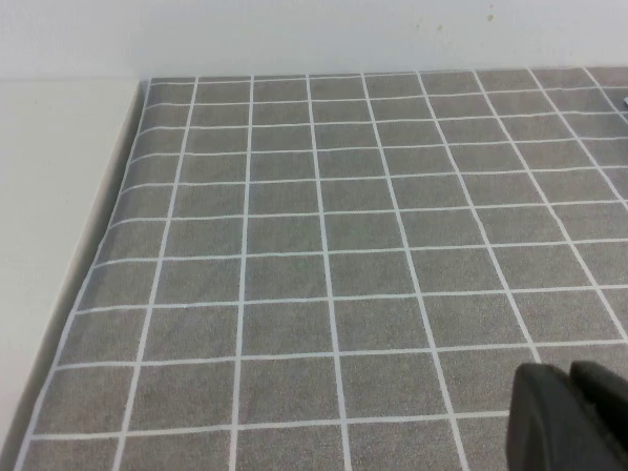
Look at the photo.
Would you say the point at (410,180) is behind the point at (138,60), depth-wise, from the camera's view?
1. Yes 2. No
2

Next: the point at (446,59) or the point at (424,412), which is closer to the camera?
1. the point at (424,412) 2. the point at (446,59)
1

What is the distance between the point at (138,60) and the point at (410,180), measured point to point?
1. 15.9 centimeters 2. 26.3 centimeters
2

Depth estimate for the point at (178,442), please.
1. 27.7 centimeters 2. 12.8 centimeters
1

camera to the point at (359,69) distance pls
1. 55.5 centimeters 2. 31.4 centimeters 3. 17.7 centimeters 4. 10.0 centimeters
1

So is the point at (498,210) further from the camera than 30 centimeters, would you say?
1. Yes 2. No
1

